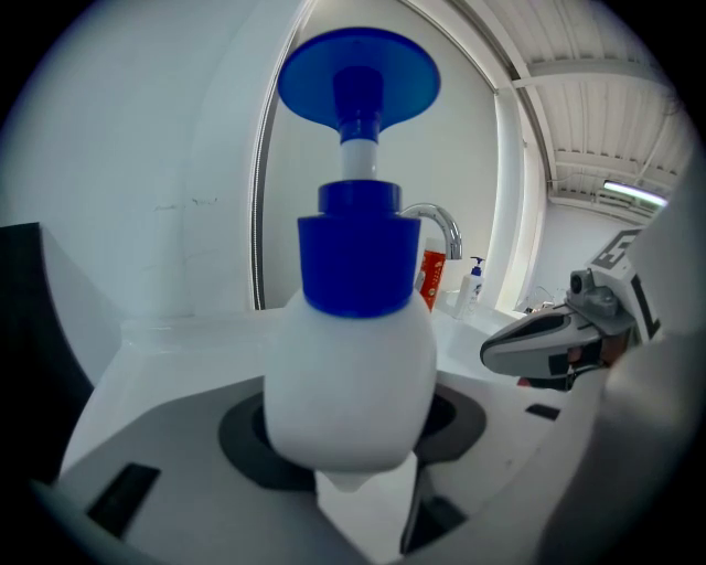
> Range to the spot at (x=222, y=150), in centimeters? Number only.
17.4
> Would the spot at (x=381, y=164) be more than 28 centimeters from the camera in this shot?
Yep.
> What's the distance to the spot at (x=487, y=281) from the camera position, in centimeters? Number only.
113.7
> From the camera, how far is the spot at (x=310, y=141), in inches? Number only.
13.6
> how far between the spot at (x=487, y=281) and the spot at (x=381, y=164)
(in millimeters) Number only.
1257
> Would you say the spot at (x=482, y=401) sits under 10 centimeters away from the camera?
Yep.
